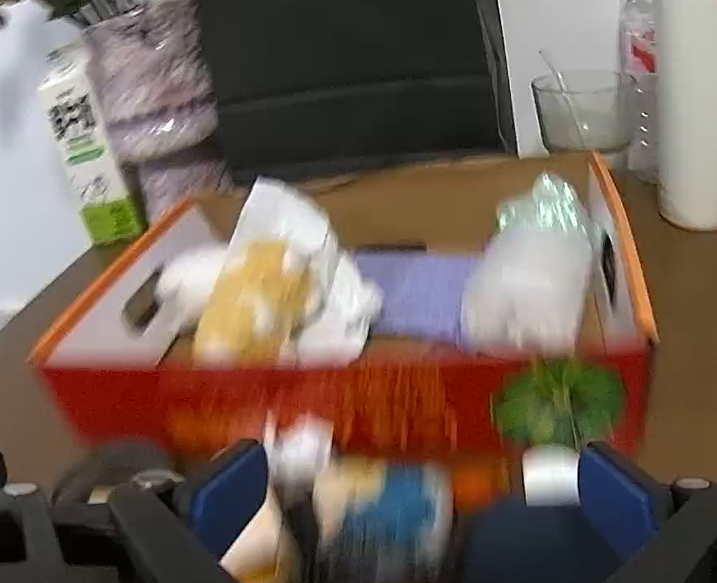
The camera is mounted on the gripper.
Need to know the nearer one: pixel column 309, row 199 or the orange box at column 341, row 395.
Comparing pixel column 309, row 199 with the orange box at column 341, row 395, the nearer to the camera is the orange box at column 341, row 395.

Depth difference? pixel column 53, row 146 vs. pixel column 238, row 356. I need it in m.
Depth-wise, pixel column 53, row 146 exceeds pixel column 238, row 356 by 0.410 m.

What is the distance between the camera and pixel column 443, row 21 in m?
The camera sees pixel column 443, row 21 at a depth of 0.422 m.

